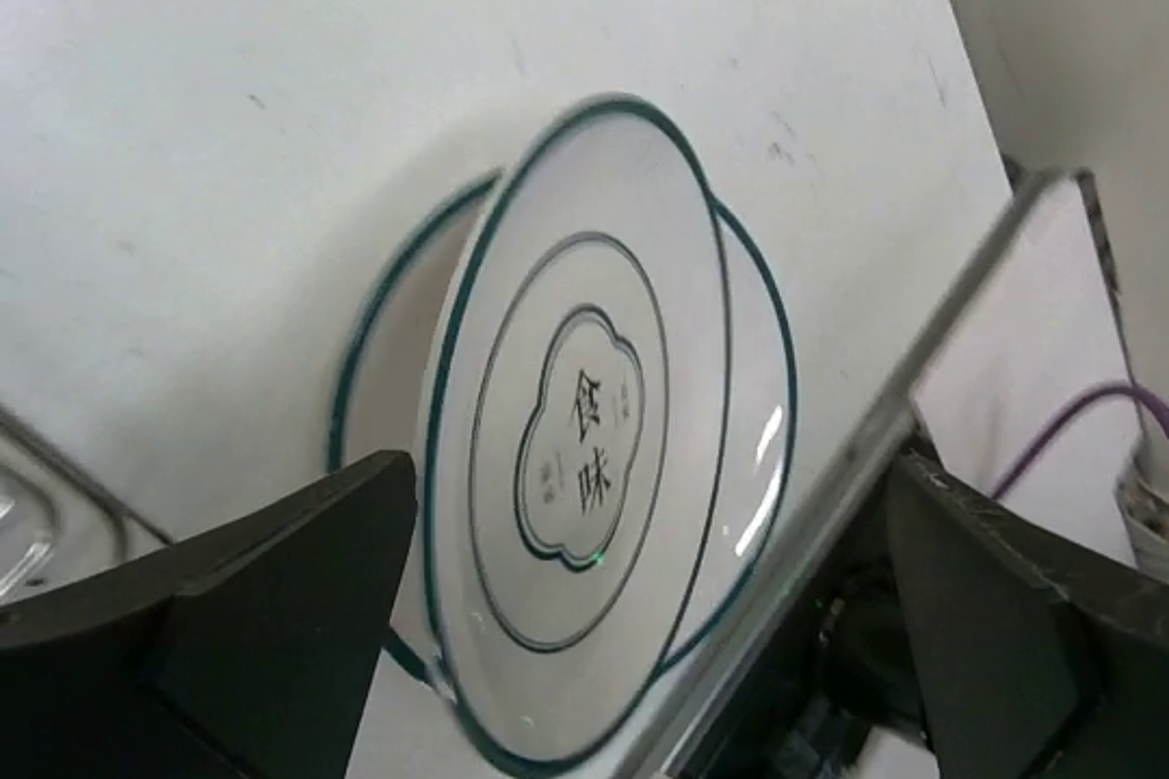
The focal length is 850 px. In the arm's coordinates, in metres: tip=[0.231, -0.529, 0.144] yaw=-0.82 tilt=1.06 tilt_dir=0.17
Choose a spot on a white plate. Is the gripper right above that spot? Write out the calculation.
White plate: at (386, 353)
Spot straight below the gripper: (365, 417)
Error right in the picture: about 0.006 m
Error up in the picture: about 0.017 m
Picture right, in the arm's axes = (cos(yaw), sin(yaw)) = (cos(-0.82), sin(-0.82)) = (0.682, -0.731)
Picture up, in the arm's axes = (-sin(yaw), cos(yaw)) = (0.731, 0.682)
Move = error right * picture right + error up * picture up = 0.006 * (0.682, -0.731) + 0.017 * (0.731, 0.682) = (0.017, 0.007) m
Goal = tip + move = (0.231, -0.529) + (0.017, 0.007) = (0.248, -0.522) m
Length of the move = sqrt(0.017^2 + 0.007^2) = 0.018 m
Lined up (within 0.02 m)? 0.018 < 0.02, so yes
